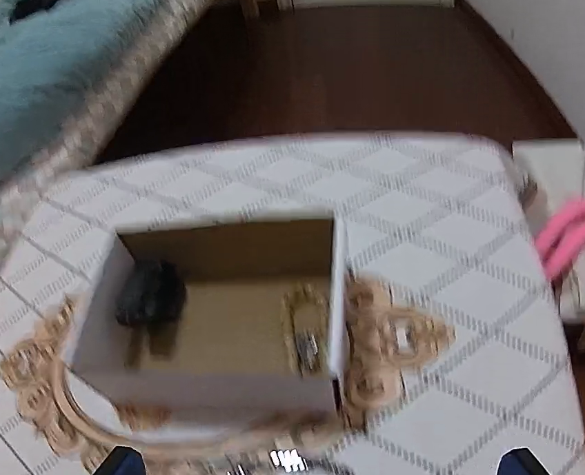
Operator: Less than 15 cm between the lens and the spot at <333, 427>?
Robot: No.
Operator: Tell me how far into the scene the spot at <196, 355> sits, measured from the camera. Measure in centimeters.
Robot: Around 30.9 cm.
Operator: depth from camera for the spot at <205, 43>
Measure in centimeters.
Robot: Around 186.6 cm.
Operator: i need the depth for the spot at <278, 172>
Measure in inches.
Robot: Around 17.2 in.
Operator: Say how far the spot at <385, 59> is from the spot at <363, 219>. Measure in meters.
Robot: Around 1.366 m.
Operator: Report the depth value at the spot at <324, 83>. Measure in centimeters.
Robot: Around 143.8 cm.
